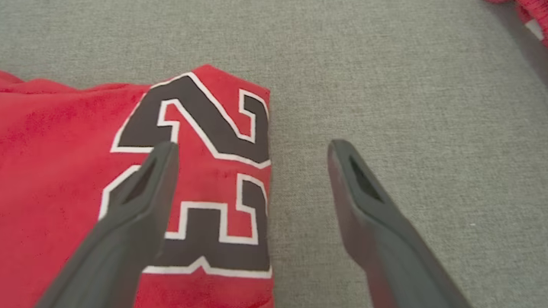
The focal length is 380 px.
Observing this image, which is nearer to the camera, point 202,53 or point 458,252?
point 458,252

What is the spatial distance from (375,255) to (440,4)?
0.232m

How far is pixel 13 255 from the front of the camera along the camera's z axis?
0.507 feet

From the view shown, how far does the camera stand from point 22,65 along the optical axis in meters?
0.240

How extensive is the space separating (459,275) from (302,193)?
82 mm

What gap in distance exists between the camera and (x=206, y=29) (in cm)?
24.8

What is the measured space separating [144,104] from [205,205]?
0.059 metres

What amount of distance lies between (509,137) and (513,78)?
1.69 inches

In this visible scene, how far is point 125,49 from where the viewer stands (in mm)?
243

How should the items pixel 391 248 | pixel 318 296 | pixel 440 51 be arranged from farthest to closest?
pixel 440 51, pixel 318 296, pixel 391 248

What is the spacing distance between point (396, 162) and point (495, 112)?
0.067m

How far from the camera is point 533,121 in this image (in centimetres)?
20.7

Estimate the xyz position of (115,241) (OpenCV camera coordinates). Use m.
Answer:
(-0.032, 0.018, 0.075)

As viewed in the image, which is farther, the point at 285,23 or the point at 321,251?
the point at 285,23

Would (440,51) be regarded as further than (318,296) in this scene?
Yes

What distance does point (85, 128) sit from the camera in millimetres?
182

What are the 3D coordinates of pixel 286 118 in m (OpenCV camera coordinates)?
(0.007, -0.020, 0.212)

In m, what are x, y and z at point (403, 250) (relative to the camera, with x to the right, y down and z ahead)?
(0.026, 0.020, 0.077)

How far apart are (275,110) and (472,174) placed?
10.9 centimetres

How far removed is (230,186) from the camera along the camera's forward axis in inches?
6.29

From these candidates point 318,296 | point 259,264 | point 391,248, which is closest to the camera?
point 391,248

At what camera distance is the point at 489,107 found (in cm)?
21.2

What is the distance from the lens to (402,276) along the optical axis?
2.85 inches
